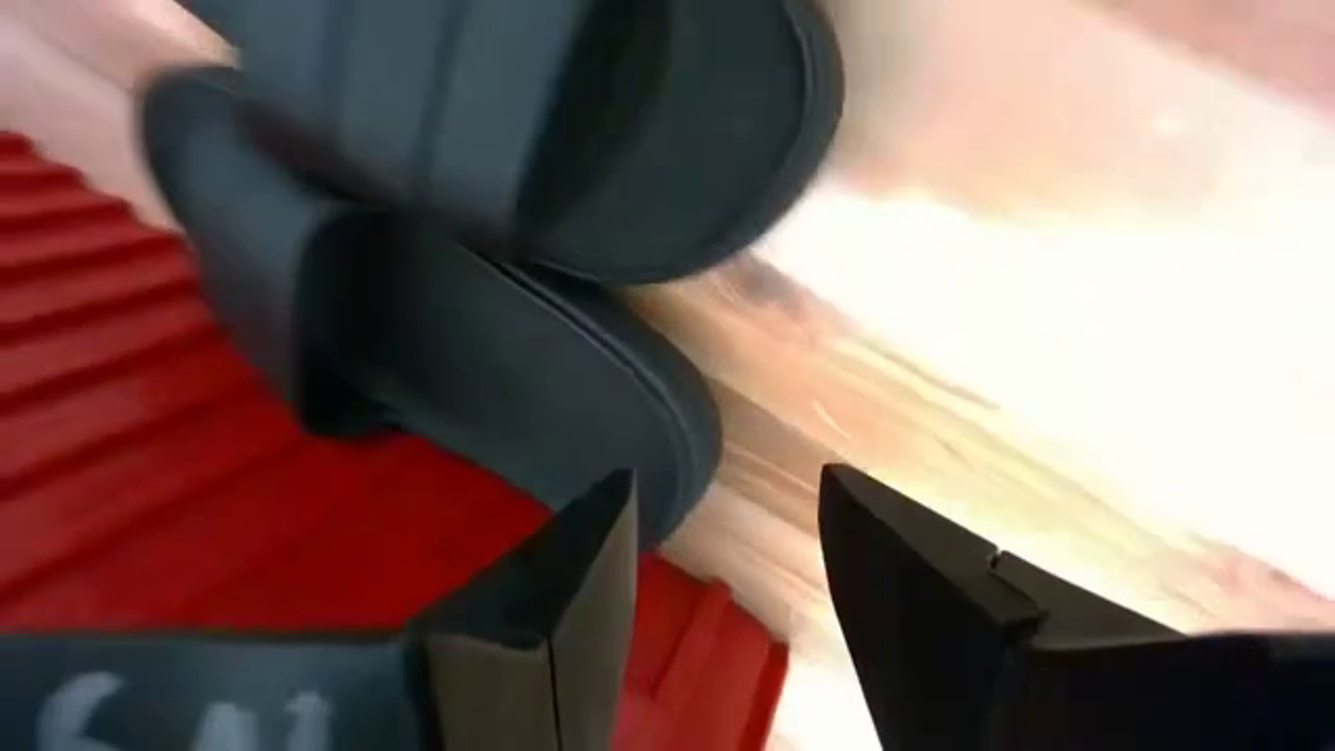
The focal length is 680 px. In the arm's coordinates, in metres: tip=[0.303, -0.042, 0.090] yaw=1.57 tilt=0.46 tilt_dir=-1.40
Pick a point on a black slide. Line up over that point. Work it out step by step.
Black slide: at (605, 128)
Where the gripper would land: (869, 311)
Offset right in the picture ≈ -0.062 m
Offset up in the picture ≈ 0.051 m
Picture right, in the arm's axes = (cos(yaw), sin(yaw)) = (cos(1.57), sin(1.57)) = (0.001, 1.000)
Picture up, in the arm's axes = (-sin(yaw), cos(yaw)) = (-1.000, 0.001)
Move = offset right · picture right + offset up · picture up = -0.062 · (0.001, 1.000) + 0.051 · (-1.000, 0.001) = (-0.051, -0.062) m
New position = tip + move = (0.303, -0.042) + (-0.051, -0.062) = (0.252, -0.104) m
Distance to move = √((-0.051)² + (-0.062)²) = 0.080 m
Already lined up (within 0.02 m)? 0.080 ≥ 0.02, so no
